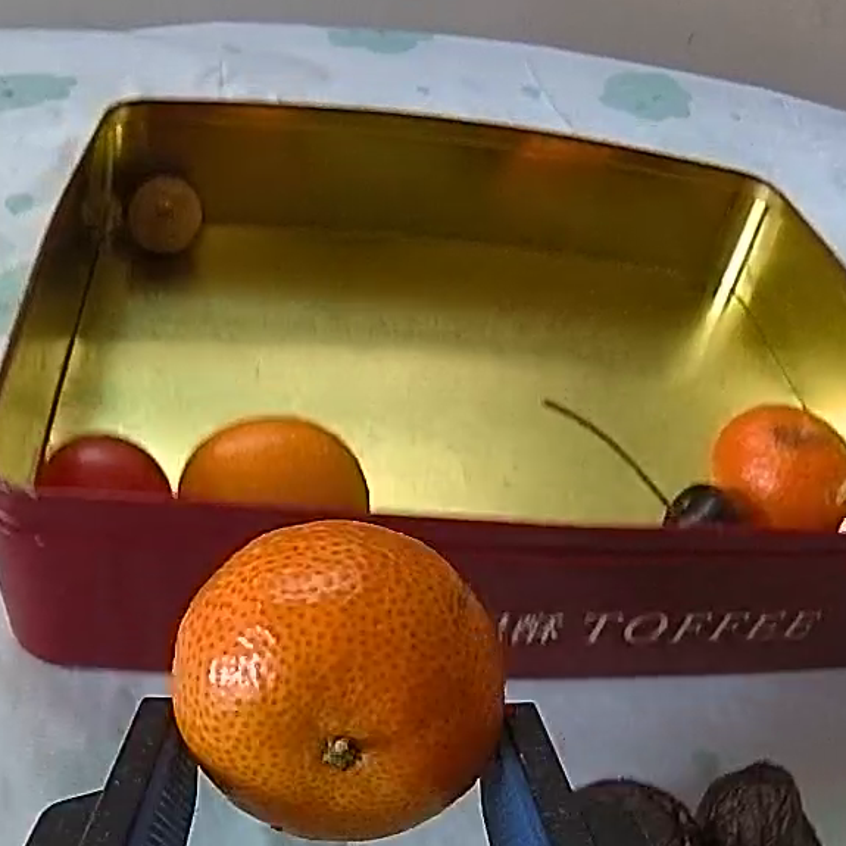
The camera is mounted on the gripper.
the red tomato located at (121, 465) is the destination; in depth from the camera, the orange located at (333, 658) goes farther
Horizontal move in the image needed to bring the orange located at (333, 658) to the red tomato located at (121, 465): left.
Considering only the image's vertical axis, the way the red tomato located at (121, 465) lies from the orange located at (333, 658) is up.
